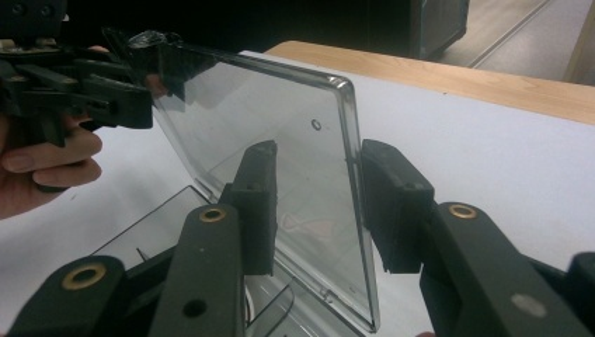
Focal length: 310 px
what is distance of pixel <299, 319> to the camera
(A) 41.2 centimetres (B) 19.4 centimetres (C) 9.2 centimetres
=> B
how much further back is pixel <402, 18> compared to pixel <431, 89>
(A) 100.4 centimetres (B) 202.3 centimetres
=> A
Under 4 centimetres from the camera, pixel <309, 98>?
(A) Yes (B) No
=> B
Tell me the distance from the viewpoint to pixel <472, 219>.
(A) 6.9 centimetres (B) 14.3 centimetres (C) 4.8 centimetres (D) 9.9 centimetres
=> A
